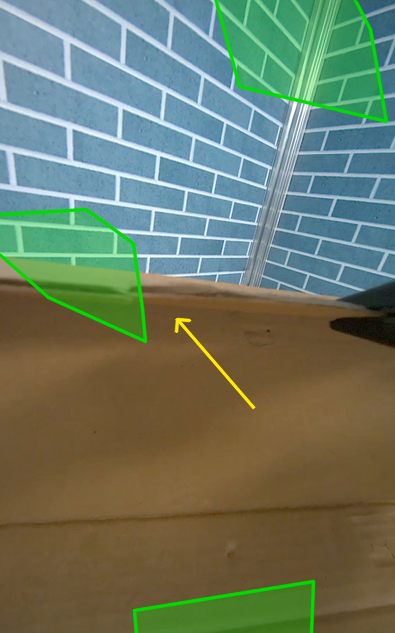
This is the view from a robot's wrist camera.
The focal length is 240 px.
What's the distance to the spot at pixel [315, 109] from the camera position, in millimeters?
524 millimetres.
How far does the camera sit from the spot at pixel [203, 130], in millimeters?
433 millimetres.
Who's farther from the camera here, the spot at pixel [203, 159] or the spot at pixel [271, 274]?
The spot at pixel [271, 274].
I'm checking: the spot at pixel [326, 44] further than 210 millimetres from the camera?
Yes.
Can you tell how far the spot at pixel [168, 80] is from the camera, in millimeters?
366 millimetres.
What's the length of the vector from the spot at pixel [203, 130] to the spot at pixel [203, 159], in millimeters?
42 millimetres.
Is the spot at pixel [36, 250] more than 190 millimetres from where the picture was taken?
Yes.
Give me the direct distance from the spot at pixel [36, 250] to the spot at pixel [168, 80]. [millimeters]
308 millimetres.
